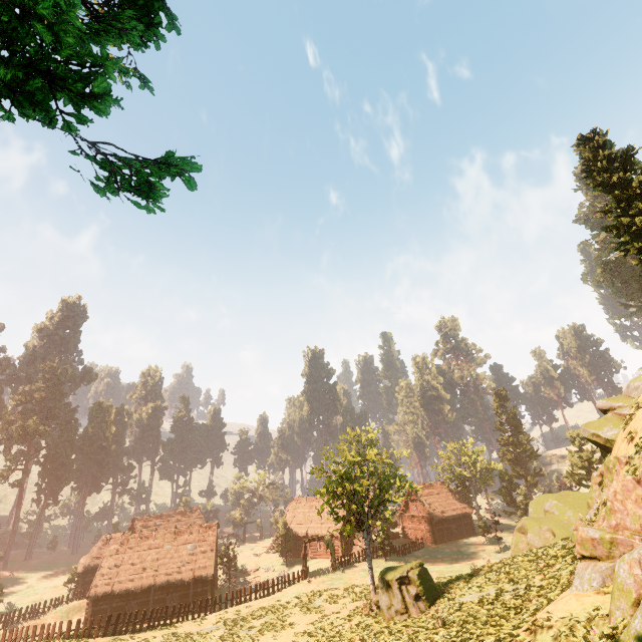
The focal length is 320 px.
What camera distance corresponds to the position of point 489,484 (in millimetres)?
69125

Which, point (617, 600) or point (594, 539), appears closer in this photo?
point (617, 600)

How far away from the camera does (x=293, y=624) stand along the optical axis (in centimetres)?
2328

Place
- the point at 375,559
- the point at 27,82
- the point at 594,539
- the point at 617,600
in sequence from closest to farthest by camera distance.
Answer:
the point at 27,82 → the point at 617,600 → the point at 594,539 → the point at 375,559

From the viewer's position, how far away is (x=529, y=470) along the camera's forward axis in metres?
61.9

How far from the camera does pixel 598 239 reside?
6216cm

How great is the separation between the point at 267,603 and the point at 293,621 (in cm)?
734

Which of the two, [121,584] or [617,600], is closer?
[617,600]

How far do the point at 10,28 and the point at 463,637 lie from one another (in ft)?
71.0

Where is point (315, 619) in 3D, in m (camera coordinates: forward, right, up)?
(23.48, -0.40, -21.83)

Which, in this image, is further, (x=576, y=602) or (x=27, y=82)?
(x=576, y=602)

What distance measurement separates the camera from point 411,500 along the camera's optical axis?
55.8 m

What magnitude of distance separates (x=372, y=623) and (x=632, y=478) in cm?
1683

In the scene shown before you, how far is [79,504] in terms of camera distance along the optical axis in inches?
2825

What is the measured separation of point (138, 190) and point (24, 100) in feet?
4.70

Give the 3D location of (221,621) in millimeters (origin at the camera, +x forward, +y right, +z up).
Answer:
(26469, -8230, -24773)

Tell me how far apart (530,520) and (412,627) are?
618 inches

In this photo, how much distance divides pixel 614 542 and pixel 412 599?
12.9 meters

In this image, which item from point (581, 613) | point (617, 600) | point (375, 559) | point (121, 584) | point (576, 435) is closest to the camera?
point (617, 600)

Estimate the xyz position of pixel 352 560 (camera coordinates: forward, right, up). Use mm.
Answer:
(38906, 3830, -28997)

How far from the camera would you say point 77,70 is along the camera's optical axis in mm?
4023

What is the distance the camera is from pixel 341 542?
152ft

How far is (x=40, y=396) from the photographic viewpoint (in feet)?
216
